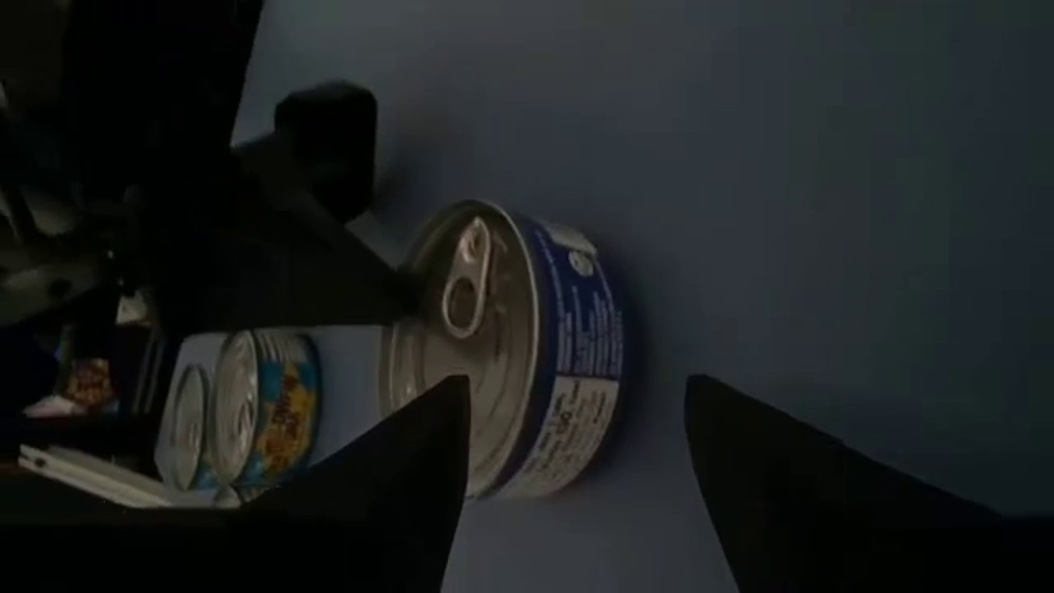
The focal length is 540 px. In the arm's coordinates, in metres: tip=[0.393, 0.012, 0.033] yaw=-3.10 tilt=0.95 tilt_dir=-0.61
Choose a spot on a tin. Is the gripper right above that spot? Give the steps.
Tin: pixel (519, 371)
Where the gripper would land: (694, 388)
Offset right in the image ≈ -0.025 m
Offset up in the image ≈ 0.004 m
Image right, in the arm's axes = (cos(yaw), sin(yaw)) = (cos(-3.10), sin(-3.10)) = (-0.999, -0.042)
Image up, in the arm's axes = (-sin(yaw), cos(yaw)) = (0.042, -0.999)
Move = offset right · image right + offset up · image up = -0.025 · (-0.999, -0.042) + 0.004 · (0.042, -0.999) = (0.025, -0.003) m
Target = tip + move = (0.393, 0.012) + (0.025, -0.003) = (0.418, 0.009) m
Distance to move = √(0.025² + (-0.003)²) = 0.025 m
Lined up (within 0.02 m)? 0.025 ≥ 0.02, so no
